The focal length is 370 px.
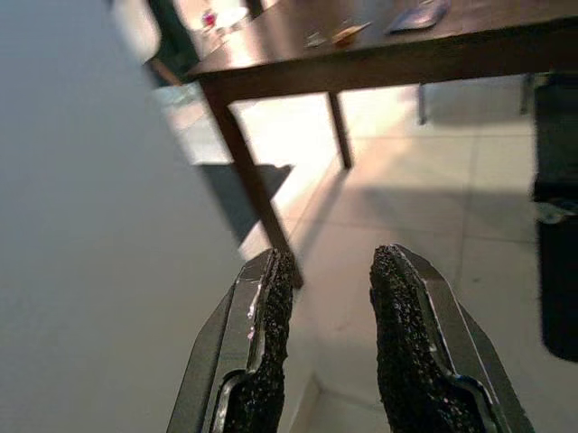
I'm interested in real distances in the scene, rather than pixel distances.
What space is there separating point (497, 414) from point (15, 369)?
41.4 centimetres

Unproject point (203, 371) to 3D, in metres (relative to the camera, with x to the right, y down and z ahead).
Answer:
(-0.016, 0.028, 0.067)

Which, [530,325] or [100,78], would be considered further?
[530,325]

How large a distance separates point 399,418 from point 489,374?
0.021m

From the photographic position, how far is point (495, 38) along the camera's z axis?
0.489 meters

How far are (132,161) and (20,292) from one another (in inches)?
6.70

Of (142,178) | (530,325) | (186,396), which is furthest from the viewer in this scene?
(530,325)

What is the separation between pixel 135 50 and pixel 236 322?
0.417 meters

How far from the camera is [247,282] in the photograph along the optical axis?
0.088 m

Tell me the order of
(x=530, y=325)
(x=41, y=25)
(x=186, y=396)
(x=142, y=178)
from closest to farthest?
(x=186, y=396) < (x=41, y=25) < (x=142, y=178) < (x=530, y=325)

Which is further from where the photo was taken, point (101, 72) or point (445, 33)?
point (445, 33)

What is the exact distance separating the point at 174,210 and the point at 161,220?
0.93 inches

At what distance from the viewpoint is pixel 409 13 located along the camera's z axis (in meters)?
0.601

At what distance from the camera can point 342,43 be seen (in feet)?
1.985

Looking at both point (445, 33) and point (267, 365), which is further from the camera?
point (445, 33)

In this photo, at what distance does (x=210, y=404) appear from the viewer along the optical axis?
0.203 feet

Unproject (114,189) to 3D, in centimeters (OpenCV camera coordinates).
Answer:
(-19.8, -3.0, 41.0)

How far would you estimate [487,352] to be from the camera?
0.220 ft

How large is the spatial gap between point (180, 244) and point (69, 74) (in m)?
0.238

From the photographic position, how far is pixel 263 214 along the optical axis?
0.992 metres

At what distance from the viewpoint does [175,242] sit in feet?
1.621

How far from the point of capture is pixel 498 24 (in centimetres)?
48.4

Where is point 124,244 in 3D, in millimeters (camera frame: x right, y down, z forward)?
(-195, 31, 428)
